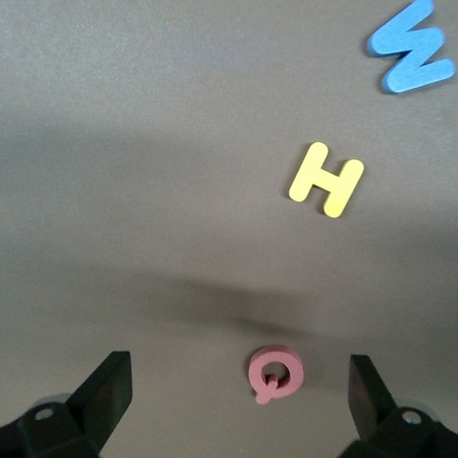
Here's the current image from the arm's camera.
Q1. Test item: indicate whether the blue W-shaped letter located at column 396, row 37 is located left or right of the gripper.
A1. Right.

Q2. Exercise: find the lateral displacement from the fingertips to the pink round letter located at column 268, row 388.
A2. Right: 1.3 centimeters.

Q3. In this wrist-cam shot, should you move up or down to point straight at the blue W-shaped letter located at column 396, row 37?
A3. Up.

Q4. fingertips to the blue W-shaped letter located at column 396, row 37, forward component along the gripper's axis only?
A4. 2.1 centimeters.

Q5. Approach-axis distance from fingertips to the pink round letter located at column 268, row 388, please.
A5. 5.5 centimeters.

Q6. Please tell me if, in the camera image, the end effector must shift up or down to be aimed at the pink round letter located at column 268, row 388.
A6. Down.

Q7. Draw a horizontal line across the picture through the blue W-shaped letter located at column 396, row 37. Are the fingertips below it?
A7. Yes.

